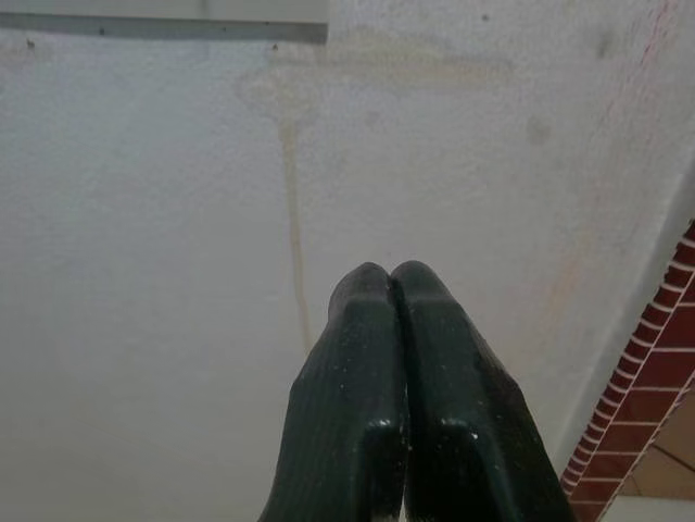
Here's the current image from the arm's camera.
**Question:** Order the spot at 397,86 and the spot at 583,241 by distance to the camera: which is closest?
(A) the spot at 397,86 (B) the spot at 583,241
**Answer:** A

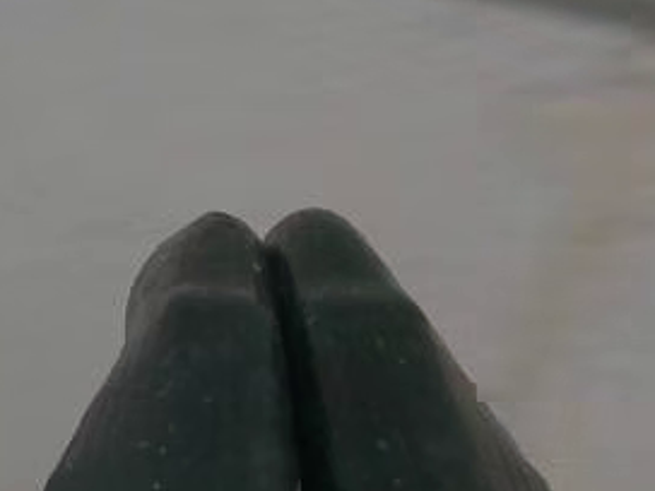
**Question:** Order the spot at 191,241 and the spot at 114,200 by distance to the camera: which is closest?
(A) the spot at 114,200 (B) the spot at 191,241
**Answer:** B

